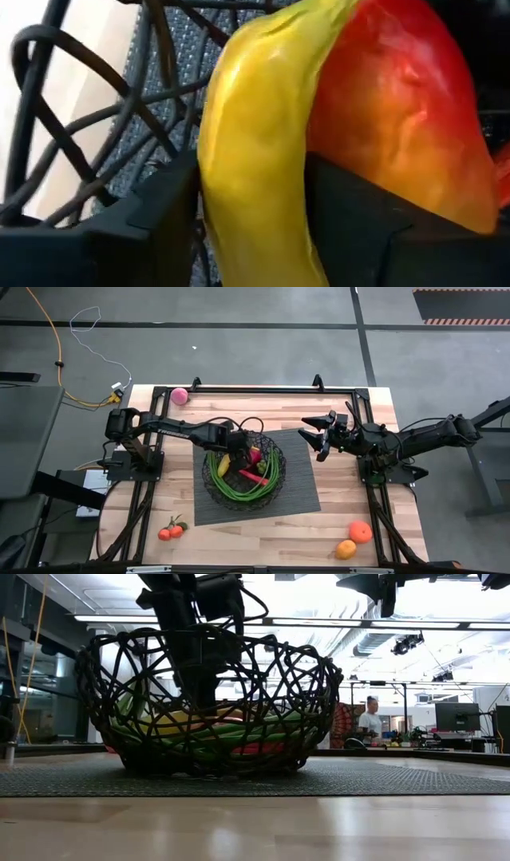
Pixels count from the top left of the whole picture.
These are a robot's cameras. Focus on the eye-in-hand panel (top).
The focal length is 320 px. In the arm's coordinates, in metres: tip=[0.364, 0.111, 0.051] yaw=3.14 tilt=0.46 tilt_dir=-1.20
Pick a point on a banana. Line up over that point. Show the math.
Banana: pixel (253, 147)
Going straight down, the gripper lands at: (255, 165)
Gap right in the picture ~ 0.002 m
Gap up in the picture ~ 0.008 m
Picture right, in the arm's axes = (cos(yaw), sin(yaw)) = (cos(3.14), sin(3.14)) = (-1.000, 0.002)
Picture up, in the arm's axes = (-sin(yaw), cos(yaw)) = (-0.002, -1.000)
Move = gap right * picture right + gap up * picture up = 0.002 * (-1.000, 0.002) + 0.008 * (-0.002, -1.000) = (-0.002, -0.008) m
Goal = tip + move = (0.364, 0.111) + (-0.002, -0.008) = (0.362, 0.103) m
Distance to move = sqrt((-0.002)**2 + (-0.008)**2) = 0.008 m
Lined up before moving (within 0.02 m)? 0.008 < 0.02, so yes
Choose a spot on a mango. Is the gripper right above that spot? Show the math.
Mango: pixel (394, 117)
Going straight down, the gripper lands at: (255, 165)
Gap right in the picture ~ 0.041 m
Gap up in the picture ~ 0.015 m
Picture right, in the arm's axes = (cos(yaw), sin(yaw)) = (cos(3.14), sin(3.14)) = (-1.000, 0.002)
Picture up, in the arm's axes = (-sin(yaw), cos(yaw)) = (-0.002, -1.000)
Move = gap right * picture right + gap up * picture up = 0.041 * (-1.000, 0.002) + 0.015 * (-0.002, -1.000) = (-0.041, -0.015) m
Goal = tip + move = (0.364, 0.111) + (-0.041, -0.015) = (0.323, 0.096) m
Distance to move = sqrt((-0.041)**2 + (-0.015)**2) = 0.044 m
Lined up (within 0.02 m)? 0.044 >= 0.02, so no
